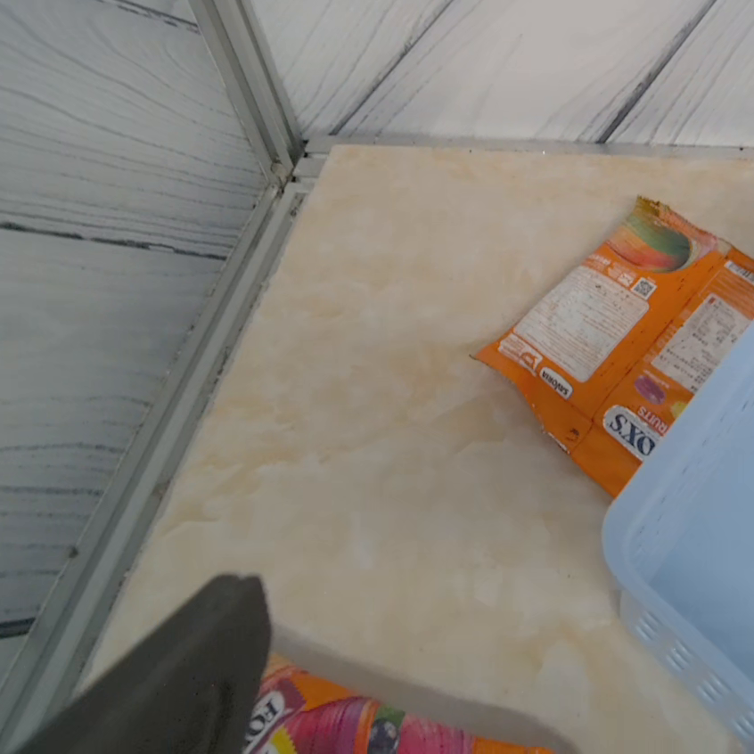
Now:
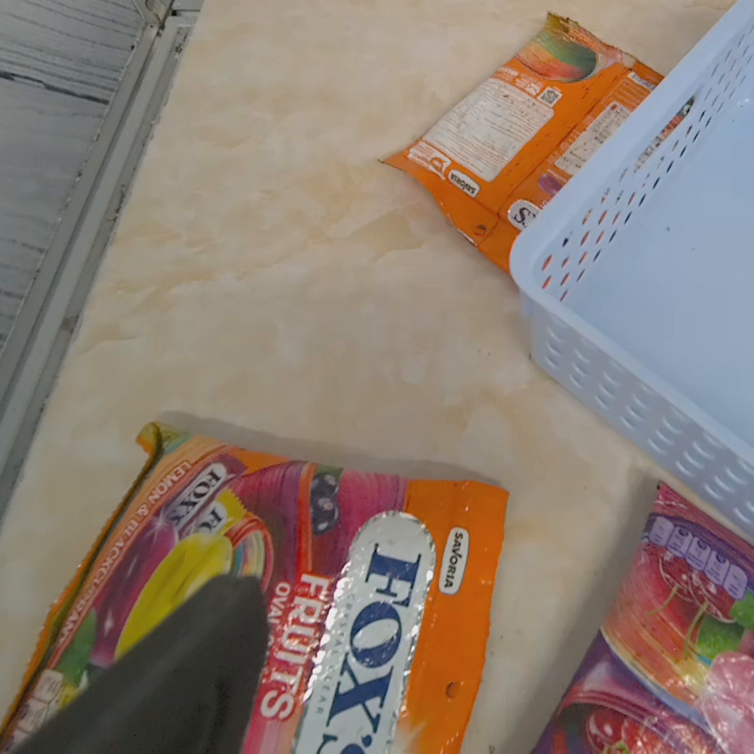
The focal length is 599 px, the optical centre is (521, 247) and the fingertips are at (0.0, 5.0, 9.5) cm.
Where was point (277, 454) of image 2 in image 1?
[338, 685]
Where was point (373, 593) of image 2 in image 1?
out of view
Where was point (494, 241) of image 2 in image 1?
[586, 449]
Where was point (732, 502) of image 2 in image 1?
out of view
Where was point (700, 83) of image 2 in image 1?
out of view
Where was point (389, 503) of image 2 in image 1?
out of view
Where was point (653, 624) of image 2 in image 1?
out of view
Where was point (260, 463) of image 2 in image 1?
[320, 696]
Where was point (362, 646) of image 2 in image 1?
out of view
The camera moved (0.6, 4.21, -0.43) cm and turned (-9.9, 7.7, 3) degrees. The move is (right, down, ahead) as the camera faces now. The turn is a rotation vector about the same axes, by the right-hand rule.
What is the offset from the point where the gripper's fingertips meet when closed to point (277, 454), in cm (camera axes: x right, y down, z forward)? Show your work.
Match in image 1: (338, 685)
Lens distortion: small, but non-square pixels can throw off triangulation
Estimated depth ≈ 25.8 cm
Right of the camera ≈ -10.6 cm
Down from the camera ≈ 8.4 cm
From the fingertips = (right, down, depth) − fingertips = (-10.6, 8.4, 25.8) − (0.0, 5.0, 9.5) = (-10.6, 3.4, 16.3) cm
Would closing now pinch that exact spot? no
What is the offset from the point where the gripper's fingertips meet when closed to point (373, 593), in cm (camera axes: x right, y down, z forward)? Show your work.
Match in image 1: out of view, so can't triangulate
Estimated depth ≈ 23.1 cm
Right of the camera ≈ -5.7 cm
Down from the camera ≈ 12.5 cm
From the fingertips = (right, down, depth) − fingertips = (-5.7, 12.5, 23.1) − (0.0, 5.0, 9.5) = (-5.7, 7.5, 13.6) cm
Would closing now pinch that exact spot? no
